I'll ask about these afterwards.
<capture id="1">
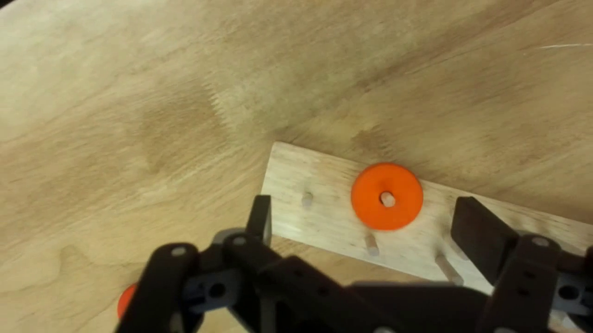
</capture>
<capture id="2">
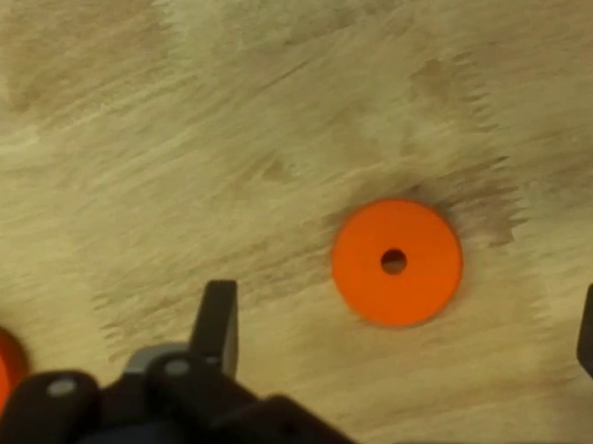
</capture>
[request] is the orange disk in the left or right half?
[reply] Right
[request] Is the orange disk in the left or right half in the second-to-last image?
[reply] Right
